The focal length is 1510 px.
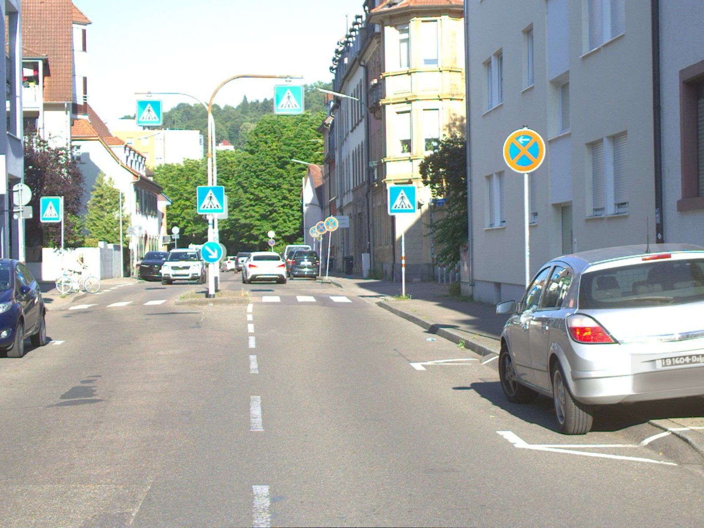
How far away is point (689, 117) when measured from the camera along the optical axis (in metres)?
20.1

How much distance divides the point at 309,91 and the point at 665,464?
3129 cm

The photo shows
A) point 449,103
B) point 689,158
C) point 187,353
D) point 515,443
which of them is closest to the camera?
point 515,443

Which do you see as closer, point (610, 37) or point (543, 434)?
point (543, 434)

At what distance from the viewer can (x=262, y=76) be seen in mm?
41348

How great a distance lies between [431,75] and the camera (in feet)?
192

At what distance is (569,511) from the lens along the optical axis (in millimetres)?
8915

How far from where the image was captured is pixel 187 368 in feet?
63.5

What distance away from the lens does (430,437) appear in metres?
12.4

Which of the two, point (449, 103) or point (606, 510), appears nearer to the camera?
point (606, 510)

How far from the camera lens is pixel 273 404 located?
1500 cm

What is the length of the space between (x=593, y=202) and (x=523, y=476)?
54.4ft

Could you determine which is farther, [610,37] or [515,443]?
[610,37]

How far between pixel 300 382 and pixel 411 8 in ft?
142

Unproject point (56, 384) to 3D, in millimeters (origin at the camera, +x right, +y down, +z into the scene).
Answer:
(-3476, 1413, 17715)

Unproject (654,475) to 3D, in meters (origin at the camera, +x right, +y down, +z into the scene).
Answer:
(2.06, 1.43, 10.31)

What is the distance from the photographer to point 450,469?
35.1ft

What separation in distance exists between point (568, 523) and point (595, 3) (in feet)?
61.5

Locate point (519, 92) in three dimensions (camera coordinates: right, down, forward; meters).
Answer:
(3.72, -3.78, 33.39)

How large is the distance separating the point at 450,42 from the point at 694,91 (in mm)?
39467

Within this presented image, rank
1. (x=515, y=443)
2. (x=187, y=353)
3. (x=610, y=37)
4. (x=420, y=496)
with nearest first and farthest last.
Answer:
(x=420, y=496)
(x=515, y=443)
(x=187, y=353)
(x=610, y=37)

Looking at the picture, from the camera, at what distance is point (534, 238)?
105ft

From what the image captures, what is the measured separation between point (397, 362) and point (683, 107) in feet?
16.9
